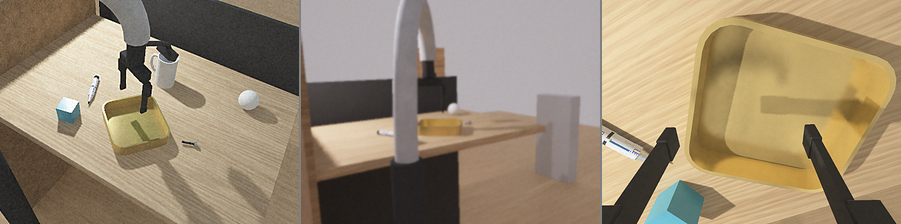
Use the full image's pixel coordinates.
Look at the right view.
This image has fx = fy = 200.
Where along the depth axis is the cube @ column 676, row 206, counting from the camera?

0.264 m

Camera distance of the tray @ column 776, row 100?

0.231 m

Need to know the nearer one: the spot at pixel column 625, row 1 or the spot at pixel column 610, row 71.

The spot at pixel column 625, row 1

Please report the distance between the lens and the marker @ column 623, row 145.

0.246 m

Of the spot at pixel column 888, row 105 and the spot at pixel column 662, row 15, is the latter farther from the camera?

No

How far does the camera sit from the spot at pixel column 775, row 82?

0.221 m

